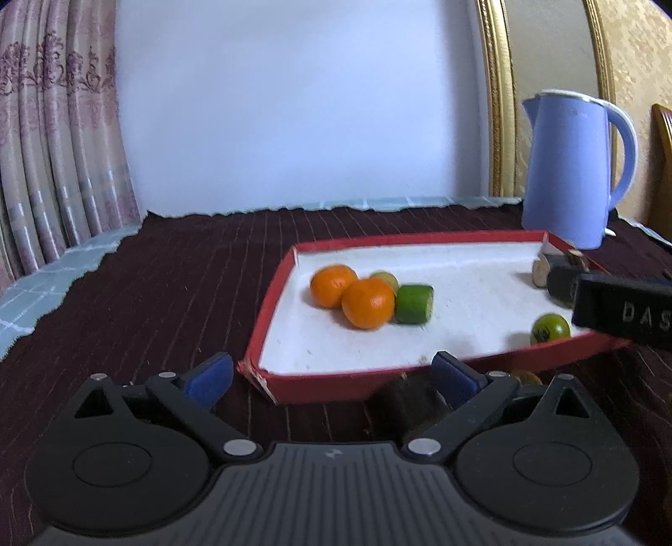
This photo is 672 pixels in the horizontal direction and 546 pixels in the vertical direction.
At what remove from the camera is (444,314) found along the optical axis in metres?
0.255

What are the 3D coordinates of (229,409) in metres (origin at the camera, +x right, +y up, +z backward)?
(-0.068, -0.085, -0.185)

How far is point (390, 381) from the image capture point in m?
0.165

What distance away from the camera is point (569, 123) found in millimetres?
305

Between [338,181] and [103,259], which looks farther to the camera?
[338,181]

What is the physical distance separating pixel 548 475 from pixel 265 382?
148 mm

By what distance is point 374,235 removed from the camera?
1.446 feet

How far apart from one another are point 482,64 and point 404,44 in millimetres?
220

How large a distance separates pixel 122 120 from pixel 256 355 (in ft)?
3.939

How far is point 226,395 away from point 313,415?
0.211ft

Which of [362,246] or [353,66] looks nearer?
[362,246]

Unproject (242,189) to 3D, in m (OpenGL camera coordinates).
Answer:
(-0.284, 0.283, -0.932)

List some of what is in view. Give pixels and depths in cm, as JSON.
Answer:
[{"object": "green cylinder", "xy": [413, 303], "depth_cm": 23.4}, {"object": "red tray", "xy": [269, 311], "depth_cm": 23.5}]

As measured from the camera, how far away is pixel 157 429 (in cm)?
6.0

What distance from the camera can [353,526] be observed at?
0.039 metres

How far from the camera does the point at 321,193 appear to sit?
901mm

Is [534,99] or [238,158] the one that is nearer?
[534,99]

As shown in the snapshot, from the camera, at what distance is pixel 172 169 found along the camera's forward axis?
936 mm
